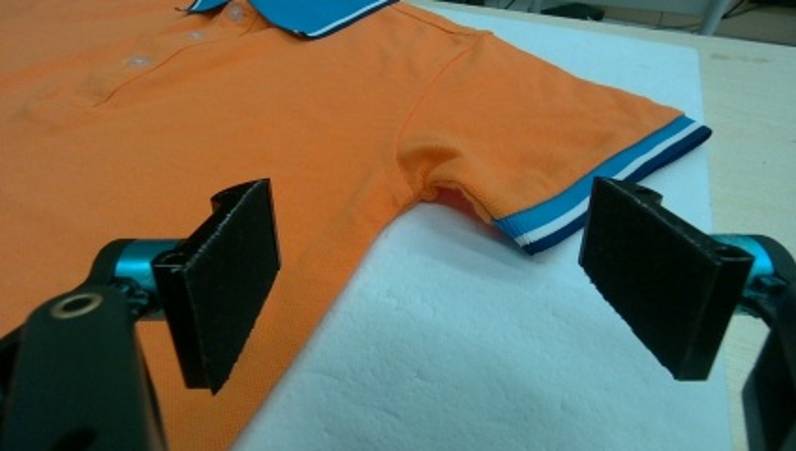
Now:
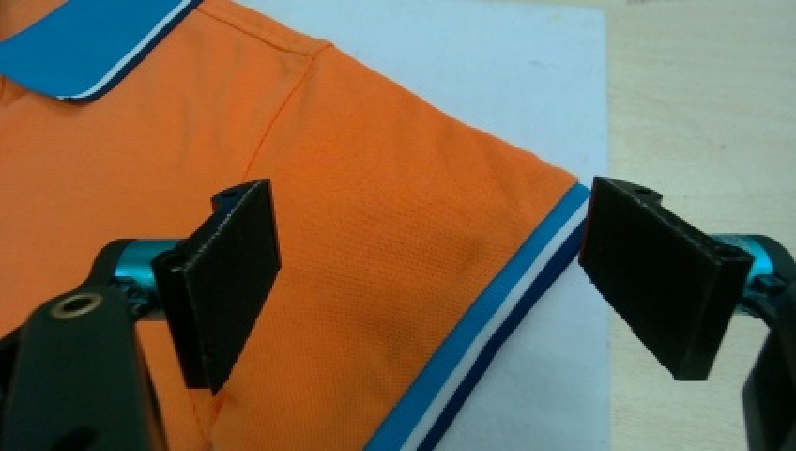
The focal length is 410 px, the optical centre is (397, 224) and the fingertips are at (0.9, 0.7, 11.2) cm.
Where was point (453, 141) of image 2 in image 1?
[586, 88]
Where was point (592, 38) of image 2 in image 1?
[689, 60]
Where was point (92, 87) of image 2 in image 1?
[317, 31]
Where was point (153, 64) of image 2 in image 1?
[358, 28]
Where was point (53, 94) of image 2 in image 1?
[290, 29]
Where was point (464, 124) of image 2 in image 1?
[594, 82]
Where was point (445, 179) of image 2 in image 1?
[582, 105]
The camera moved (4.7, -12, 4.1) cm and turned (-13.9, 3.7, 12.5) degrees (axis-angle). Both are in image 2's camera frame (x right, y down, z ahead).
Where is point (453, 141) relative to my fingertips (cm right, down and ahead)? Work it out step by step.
Match in image 1: (586, 88)
Lens distortion: small
With the camera's turn undone = (586, 88) rotated by (13.9, -3.7, -12.5) degrees = (529, -70)
Shift in y = -70 - 141 = -211 px
Pixels from centre = -70 - 224 = -294 px
Depth = (focal length * move down - pixels from centre * move ahead) / shift = (410 * (-12) - (-294) * 4.1) / (-211) = (-4920 - (-1205.4)) / (-211) = -3714.6 / (-211) = 17.6 cm
Right of the camera = (x - centre x) * depth / focal length = (453 - 397) * 17.6 / 410 = 2.4 cm
Down from the camera = (y - centre y) * depth / focal length = (141 - 224) * 17.6 / 410 = -3.6 cm
Offset = (right, down, depth) - fingertips = (2.4, -3.6, 17.6) - (0.9, 0.7, 11.2) = (1.5, -4.3, 6.4) cm
Between the fingers? no
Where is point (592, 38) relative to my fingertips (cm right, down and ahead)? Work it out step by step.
Match in image 1: (689, 60)
Lens distortion: small
With the camera's turn undone = (689, 60) rotated by (13.9, -3.7, -12.5) degrees = (635, -127)
Shift in y = -127 - 38 = -165 px
Pixels from centre = -127 - 224 = -351 px
Depth = (focal length * move down - pixels from centre * move ahead) / shift = (410 * (-12) - (-351) * 4.1) / (-165) = (-4920 - (-1439.1)) / (-165) = -3480.9 / (-165) = 21.1 cm
Right of the camera = (x - centre x) * depth / focal length = (592 - 397) * 21.1 / 410 = 10.0 cm
Down from the camera = (y - centre y) * depth / focal length = (38 - 224) * 21.1 / 410 = -9.6 cm
Offset = (right, down, depth) - fingertips = (10.0, -9.6, 21.1) - (0.9, 0.7, 11.2) = (9.1, -10.3, 9.9) cm
Between the fingers? no
